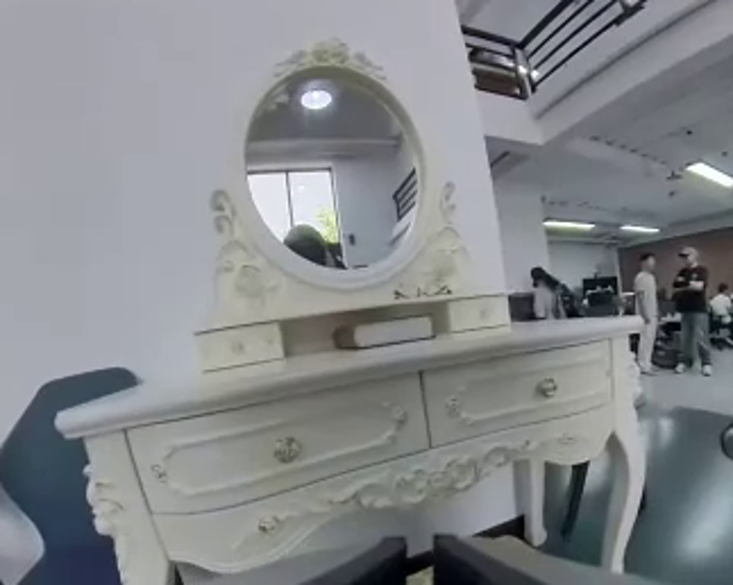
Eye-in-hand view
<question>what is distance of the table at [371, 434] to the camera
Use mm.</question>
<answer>427</answer>
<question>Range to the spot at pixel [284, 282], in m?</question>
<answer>0.79</answer>
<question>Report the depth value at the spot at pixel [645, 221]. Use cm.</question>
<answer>461</answer>
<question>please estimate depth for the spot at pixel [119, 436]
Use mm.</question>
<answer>354</answer>
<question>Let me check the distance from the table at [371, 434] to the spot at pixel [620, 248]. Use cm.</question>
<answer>604</answer>
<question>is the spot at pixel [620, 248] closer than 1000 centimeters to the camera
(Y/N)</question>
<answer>Y</answer>
